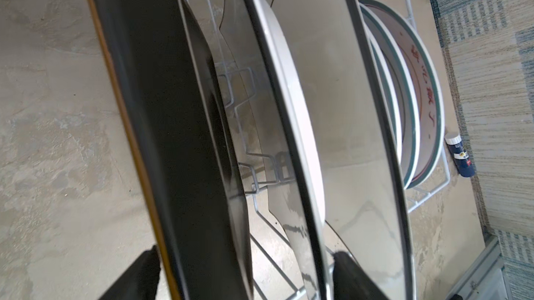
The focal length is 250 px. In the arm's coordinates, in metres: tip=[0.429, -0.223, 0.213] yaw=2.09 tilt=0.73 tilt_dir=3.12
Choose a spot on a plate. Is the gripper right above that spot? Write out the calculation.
Plate: at (398, 68)
Going straight down, the gripper lands at: (166, 201)
Error right in the image ≈ 0.130 m
Error up in the image ≈ 0.100 m
Image right, in the arm's axes = (cos(yaw), sin(yaw)) = (cos(2.09), sin(2.09)) = (-0.496, 0.868)
Image up, in the arm's axes = (-sin(yaw), cos(yaw)) = (-0.868, -0.496)
Move = error right · image right + error up · image up = 0.130 · (-0.496, 0.868) + 0.100 · (-0.868, -0.496) = (-0.151, 0.063) m
Target = tip + move = (0.429, -0.223) + (-0.151, 0.063) = (0.278, -0.160) m
Distance to move = √((-0.151)² + 0.063²) = 0.164 m
Lined up (within 0.02 m)? 0.164 ≥ 0.02, so no
